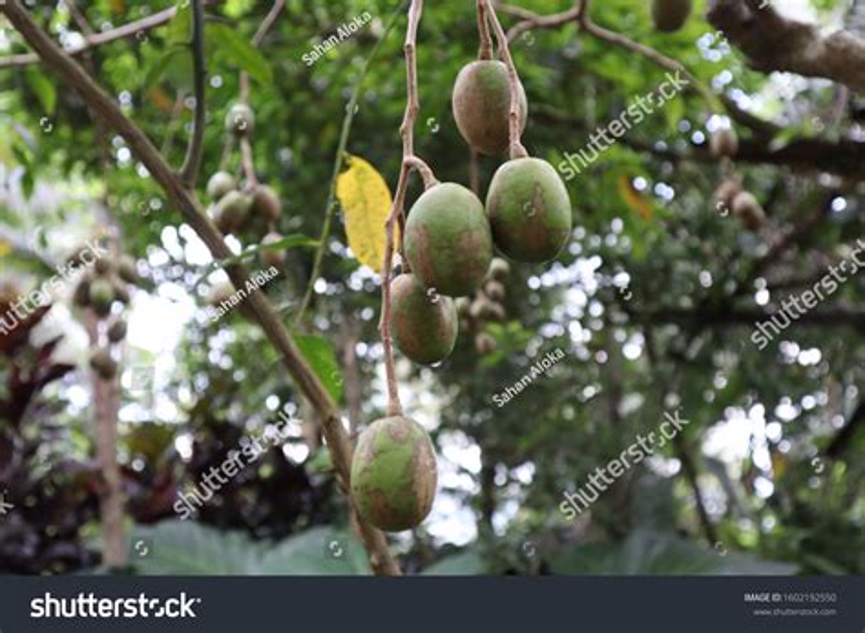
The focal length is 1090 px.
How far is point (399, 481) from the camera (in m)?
0.577
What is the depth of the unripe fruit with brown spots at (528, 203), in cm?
58.9
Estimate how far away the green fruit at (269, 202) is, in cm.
117.4
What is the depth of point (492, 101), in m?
0.668
